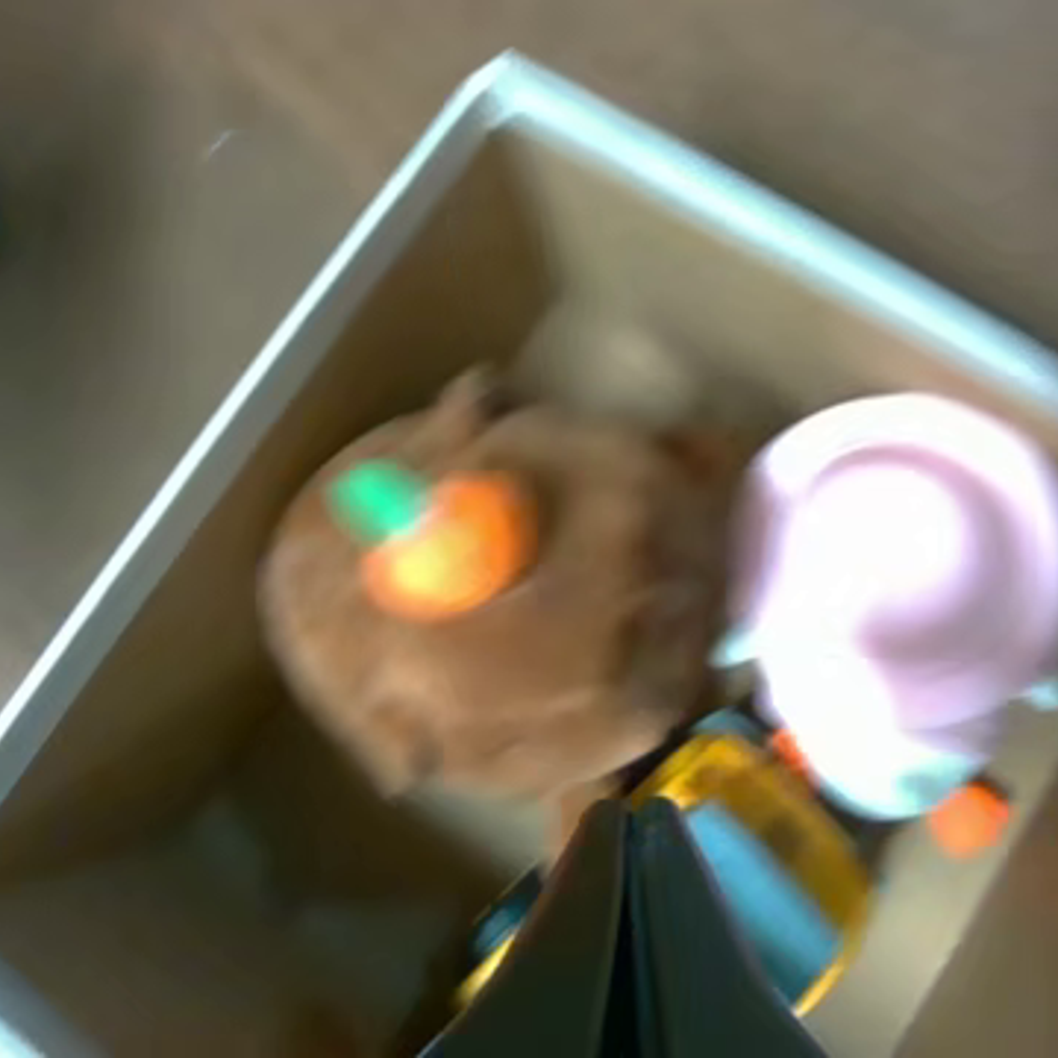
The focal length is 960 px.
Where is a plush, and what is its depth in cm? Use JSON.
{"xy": [498, 700], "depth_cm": 14.8}
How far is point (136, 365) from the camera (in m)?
0.28
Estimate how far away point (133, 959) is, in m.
0.19
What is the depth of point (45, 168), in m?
0.29
